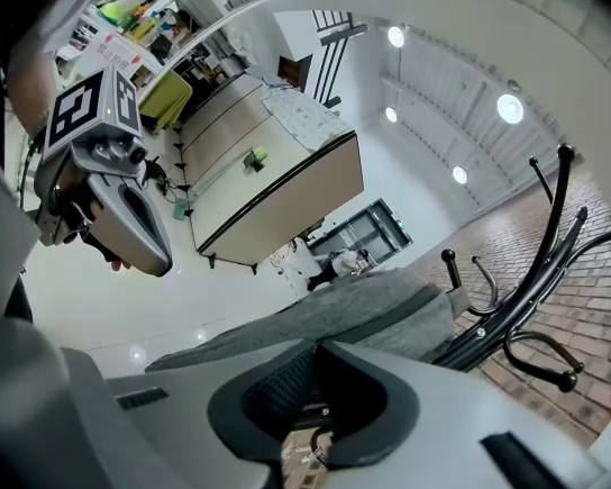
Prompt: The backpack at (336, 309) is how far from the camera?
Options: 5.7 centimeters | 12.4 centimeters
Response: 12.4 centimeters

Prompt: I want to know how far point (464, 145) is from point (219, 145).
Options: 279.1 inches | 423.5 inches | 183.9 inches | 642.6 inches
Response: 183.9 inches

